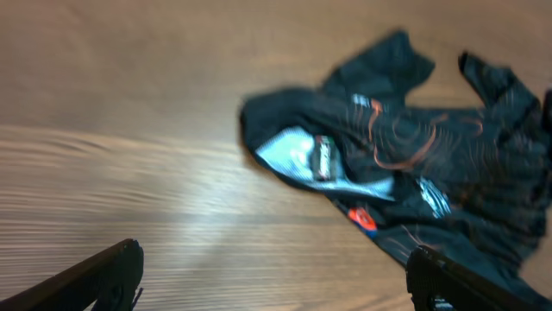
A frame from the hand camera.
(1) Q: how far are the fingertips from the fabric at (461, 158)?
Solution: 39.4cm.
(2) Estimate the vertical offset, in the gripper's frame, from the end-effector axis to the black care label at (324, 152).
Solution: Down 6.4cm.
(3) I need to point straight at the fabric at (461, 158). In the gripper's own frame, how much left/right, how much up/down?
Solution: Right 25.8cm / down 10.3cm.
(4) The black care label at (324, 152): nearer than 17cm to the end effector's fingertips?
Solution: No.
